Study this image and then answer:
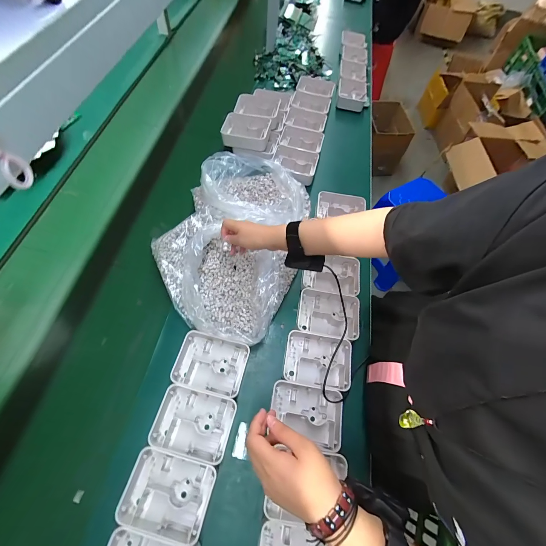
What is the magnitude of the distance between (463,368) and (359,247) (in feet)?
0.721

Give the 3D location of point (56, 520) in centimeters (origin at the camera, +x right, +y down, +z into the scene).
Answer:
(-33.9, 38.8, 41.8)

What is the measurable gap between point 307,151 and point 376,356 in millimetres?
593

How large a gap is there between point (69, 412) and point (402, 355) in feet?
1.920

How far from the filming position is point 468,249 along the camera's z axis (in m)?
0.240

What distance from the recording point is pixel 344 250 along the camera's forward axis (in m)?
0.423

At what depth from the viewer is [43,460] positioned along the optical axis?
443 mm

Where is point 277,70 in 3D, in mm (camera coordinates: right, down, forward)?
(18, -760, 1003)

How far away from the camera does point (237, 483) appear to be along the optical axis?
456 mm

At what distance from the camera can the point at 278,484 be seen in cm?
27.0

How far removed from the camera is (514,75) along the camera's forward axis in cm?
172.5

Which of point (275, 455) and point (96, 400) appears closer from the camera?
point (275, 455)

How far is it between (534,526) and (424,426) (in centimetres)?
10.3

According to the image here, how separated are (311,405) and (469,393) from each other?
0.344 m

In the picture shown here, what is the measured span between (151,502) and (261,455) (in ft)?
0.936

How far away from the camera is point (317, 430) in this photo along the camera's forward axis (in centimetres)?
49.1

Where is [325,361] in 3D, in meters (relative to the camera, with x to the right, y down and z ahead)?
(0.109, 0.183, 0.551)

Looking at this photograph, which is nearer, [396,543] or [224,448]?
[396,543]

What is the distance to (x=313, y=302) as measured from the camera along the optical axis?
606mm

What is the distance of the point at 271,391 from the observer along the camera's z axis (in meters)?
0.527

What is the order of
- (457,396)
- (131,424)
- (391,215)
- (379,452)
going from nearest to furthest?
(457,396), (391,215), (379,452), (131,424)

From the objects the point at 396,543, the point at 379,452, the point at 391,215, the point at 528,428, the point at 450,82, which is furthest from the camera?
the point at 450,82

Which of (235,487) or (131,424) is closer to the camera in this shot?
(235,487)
